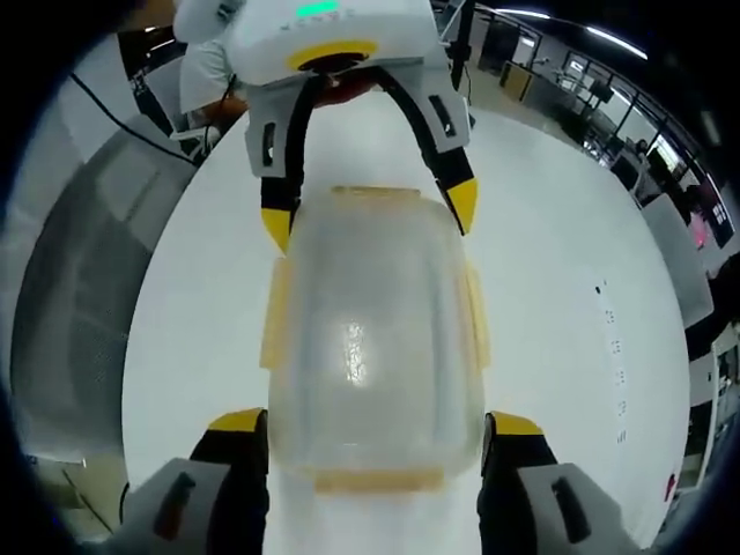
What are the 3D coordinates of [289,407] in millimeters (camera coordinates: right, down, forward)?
(-42, 58, 110)

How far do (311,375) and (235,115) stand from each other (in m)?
0.860

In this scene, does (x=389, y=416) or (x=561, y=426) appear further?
(x=561, y=426)

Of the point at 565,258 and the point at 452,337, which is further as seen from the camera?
the point at 565,258

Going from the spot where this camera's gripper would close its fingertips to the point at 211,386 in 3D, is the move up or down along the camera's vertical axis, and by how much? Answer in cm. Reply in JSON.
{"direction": "down", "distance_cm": 2.3}

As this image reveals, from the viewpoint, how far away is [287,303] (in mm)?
129

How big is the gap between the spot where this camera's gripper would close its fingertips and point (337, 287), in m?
0.067

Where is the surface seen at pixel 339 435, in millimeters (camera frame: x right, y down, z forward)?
(-16, 70, 106)

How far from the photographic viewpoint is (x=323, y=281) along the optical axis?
0.136m

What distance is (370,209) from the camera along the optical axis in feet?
0.506

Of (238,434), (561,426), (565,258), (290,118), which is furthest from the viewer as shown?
(565,258)

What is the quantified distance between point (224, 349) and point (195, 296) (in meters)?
0.069

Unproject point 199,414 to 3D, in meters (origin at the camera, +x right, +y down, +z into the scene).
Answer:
(-0.148, 0.103, 0.152)

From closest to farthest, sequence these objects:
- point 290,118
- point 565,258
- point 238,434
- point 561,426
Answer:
point 238,434 → point 290,118 → point 561,426 → point 565,258

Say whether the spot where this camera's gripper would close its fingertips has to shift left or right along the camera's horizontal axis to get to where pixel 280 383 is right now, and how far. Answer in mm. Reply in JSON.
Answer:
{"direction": "left", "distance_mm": 58}

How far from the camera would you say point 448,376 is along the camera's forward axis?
4.70 inches

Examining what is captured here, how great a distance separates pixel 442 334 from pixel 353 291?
2.13 inches

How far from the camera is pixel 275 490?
13.4cm

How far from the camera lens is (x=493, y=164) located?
309 mm

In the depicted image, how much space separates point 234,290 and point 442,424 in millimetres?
201

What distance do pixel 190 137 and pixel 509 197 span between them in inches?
35.69

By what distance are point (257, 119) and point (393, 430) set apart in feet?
0.595

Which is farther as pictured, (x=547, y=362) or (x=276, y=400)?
(x=547, y=362)

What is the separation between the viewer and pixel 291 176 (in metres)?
0.130

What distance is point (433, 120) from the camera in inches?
3.86

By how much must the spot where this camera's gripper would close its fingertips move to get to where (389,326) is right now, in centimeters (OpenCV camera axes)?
(-0.2, -3.9, 0.0)

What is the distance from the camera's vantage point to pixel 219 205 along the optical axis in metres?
0.247
